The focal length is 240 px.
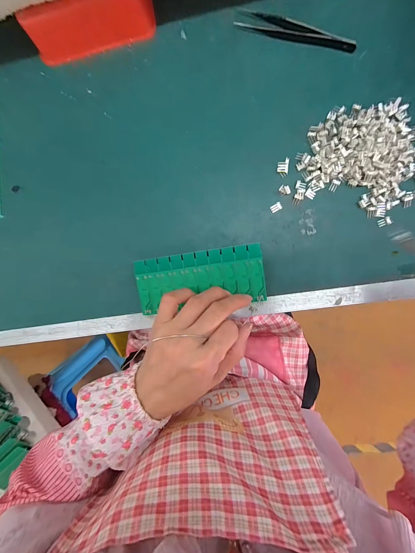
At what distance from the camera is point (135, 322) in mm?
277

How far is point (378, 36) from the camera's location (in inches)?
8.77

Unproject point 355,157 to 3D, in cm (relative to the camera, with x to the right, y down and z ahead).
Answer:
(14.3, -11.5, 22.8)

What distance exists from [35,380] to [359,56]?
894mm

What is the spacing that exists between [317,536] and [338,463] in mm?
214

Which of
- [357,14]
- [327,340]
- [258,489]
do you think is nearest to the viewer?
[258,489]

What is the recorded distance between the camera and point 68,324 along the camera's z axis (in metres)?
0.290

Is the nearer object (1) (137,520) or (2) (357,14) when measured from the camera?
(1) (137,520)

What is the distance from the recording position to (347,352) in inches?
39.47

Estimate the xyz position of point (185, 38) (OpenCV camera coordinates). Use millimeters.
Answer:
(-22, -244, 241)

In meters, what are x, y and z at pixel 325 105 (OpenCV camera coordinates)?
(0.118, -0.170, 0.234)

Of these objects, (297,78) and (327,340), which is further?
(327,340)

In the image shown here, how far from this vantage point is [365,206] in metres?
0.238

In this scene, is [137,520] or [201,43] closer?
[137,520]

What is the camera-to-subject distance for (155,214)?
0.290m

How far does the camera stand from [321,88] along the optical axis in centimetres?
23.4

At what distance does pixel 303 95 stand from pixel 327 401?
3.951ft

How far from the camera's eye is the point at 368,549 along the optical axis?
16.9 cm

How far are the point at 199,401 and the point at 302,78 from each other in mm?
370

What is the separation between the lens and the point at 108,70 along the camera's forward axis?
0.832ft

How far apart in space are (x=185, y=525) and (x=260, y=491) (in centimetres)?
6.2

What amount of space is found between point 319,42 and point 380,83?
0.071 m

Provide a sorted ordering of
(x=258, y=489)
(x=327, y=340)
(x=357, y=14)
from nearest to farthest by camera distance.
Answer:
(x=258, y=489) < (x=357, y=14) < (x=327, y=340)
